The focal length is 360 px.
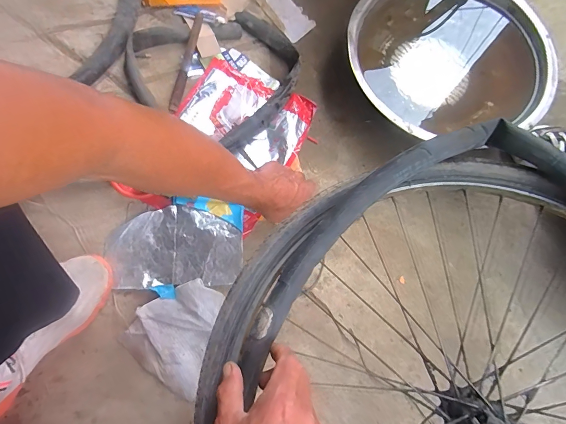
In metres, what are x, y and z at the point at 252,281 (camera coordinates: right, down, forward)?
(-0.035, 0.079, 0.410)

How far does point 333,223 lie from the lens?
0.398 metres

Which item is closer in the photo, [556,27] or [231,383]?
[231,383]

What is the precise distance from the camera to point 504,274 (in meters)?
0.636

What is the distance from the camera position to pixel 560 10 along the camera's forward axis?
0.861 m

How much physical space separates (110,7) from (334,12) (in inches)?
17.62

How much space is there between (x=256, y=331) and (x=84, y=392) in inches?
13.00

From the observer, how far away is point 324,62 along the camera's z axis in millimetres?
721

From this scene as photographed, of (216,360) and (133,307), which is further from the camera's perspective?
(133,307)

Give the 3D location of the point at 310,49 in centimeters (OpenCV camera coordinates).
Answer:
(5.7, -34.2, 73.1)

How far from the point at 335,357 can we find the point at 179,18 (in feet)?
2.251

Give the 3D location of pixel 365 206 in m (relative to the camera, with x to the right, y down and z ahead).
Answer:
(0.092, -0.007, 0.400)

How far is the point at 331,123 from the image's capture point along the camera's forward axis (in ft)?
2.366

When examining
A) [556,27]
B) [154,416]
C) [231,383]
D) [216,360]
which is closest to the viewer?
[231,383]

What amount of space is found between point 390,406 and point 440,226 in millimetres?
312

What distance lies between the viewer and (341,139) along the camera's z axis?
28.24 inches

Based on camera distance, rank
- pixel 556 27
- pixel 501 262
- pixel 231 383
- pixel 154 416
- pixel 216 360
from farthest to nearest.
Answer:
pixel 556 27 → pixel 501 262 → pixel 154 416 → pixel 216 360 → pixel 231 383

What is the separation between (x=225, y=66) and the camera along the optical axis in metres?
0.675

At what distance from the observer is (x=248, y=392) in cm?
36.5

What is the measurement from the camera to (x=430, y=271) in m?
0.624

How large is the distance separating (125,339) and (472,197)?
0.643 meters

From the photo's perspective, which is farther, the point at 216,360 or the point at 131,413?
the point at 131,413

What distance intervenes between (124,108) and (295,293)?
0.251 meters
